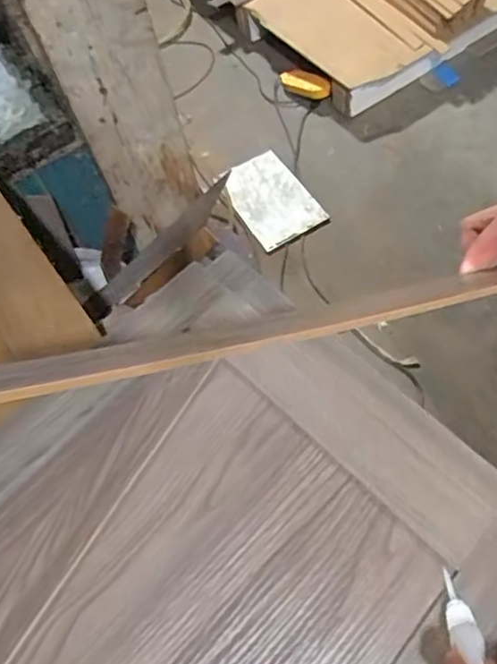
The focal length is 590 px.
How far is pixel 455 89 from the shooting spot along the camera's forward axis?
1713 mm

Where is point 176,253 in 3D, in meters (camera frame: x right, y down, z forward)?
(-0.120, -0.137, 1.005)

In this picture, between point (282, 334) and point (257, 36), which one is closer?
point (282, 334)

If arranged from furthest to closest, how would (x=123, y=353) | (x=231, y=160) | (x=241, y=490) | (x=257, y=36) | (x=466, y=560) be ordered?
(x=257, y=36)
(x=231, y=160)
(x=241, y=490)
(x=466, y=560)
(x=123, y=353)

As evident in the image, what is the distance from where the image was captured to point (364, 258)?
1544mm

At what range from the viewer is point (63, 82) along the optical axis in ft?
2.946

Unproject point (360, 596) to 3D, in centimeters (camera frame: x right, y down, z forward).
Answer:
(8.0, 18.0, 43.3)

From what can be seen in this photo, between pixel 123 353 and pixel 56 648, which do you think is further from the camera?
pixel 56 648

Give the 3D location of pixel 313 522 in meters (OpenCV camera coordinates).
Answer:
(0.050, 0.138, 0.458)

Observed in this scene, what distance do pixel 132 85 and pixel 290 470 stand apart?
0.757 meters

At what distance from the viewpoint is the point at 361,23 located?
1.721 m

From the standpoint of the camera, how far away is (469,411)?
1.270 meters

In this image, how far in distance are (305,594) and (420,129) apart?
153.0 cm

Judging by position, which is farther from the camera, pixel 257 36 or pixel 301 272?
pixel 257 36

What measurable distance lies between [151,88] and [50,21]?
0.714 ft

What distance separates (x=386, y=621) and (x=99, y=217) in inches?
34.83

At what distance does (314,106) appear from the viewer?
1.728 metres

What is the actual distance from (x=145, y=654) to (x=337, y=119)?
1.579 meters

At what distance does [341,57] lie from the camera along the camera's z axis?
1660 millimetres

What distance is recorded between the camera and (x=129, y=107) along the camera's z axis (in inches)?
39.63

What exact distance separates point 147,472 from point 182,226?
588 mm

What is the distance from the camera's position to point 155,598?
1.488ft

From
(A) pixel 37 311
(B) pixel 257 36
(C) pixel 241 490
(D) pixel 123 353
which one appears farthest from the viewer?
(B) pixel 257 36
